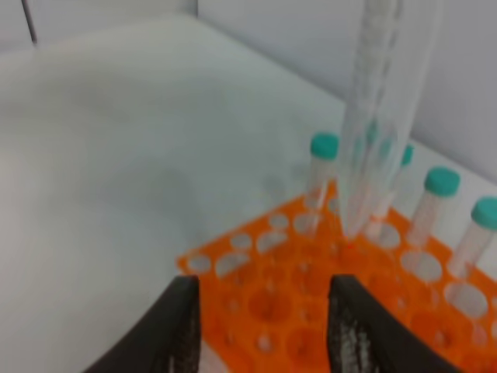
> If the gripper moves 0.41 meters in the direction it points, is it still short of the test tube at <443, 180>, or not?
No.
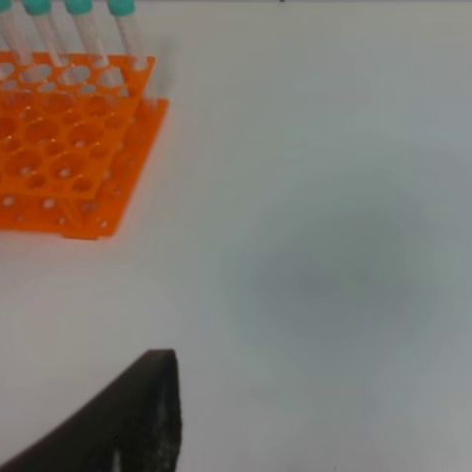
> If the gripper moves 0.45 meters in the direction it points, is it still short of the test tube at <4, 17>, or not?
No.
